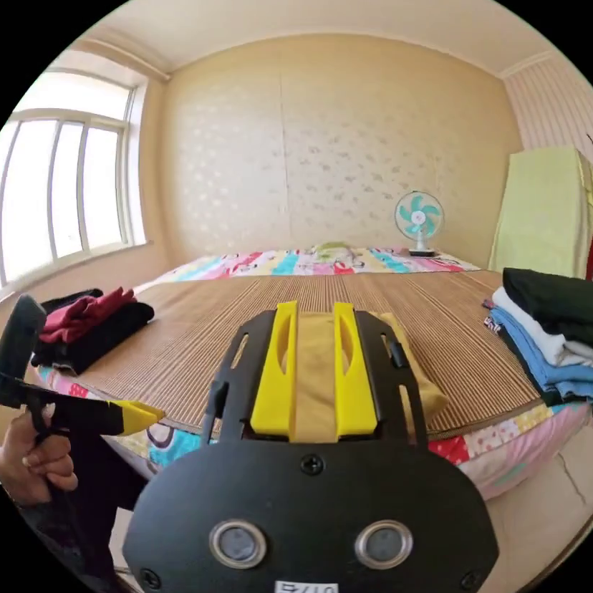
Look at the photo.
camera to the spot at pixel (159, 291) distance pls -> Roughly 1.143 m
camera to the spot at pixel (399, 165) distance pls -> Roughly 1.629 m
camera to the spot at pixel (331, 297) distance pls -> Roughly 0.801 m
camera to the spot at pixel (473, 268) distance pls -> Roughly 1.052 m
camera to the spot at pixel (156, 190) distance pls -> Roughly 1.983 m
camera to the spot at pixel (400, 278) distance pls -> Roughly 0.982 m
What's the range from the camera to the spot at pixel (198, 235)? -> Roughly 2.159 m
Quick check: how far is the spot at pixel (400, 278) from the spot at pixel (399, 165)? -> Roughly 1.468 m
